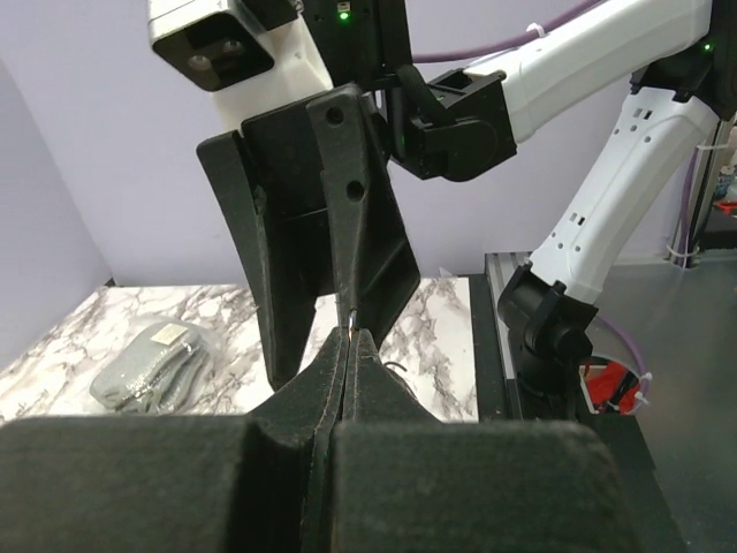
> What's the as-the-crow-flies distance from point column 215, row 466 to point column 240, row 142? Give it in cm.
My estimate is 19.7 centimeters.
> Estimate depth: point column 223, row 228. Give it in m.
I'd estimate 0.829 meters.
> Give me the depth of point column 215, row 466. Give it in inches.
Roughly 1.3 inches.
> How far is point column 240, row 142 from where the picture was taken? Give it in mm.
I'd say 206 millimeters.
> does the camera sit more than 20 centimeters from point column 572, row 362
yes
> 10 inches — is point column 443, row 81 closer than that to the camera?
no
